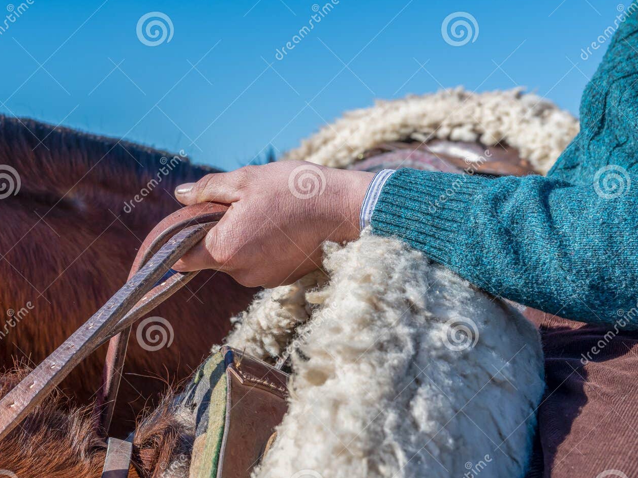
Depth check: is the white shirt cuff located at (x=373, y=195) in front of the curly wool fleece located at (x=394, y=390) from the camera's point of view?
1) Yes 2) No
2
How far is the leather rein located at (x=65, y=359) from me, looking through this camera?
1) 66.0cm 2) 47.0cm 3) 33.4cm
1
Distance of the ribbed sweater cuff located at (x=426, y=210) from the lens?
1) 69.1cm 2) 34.7cm
1
Tell me whether the surface at (x=58, y=289) is closer to the camera than the surface at (x=505, y=257).
1) Yes 2) No
2
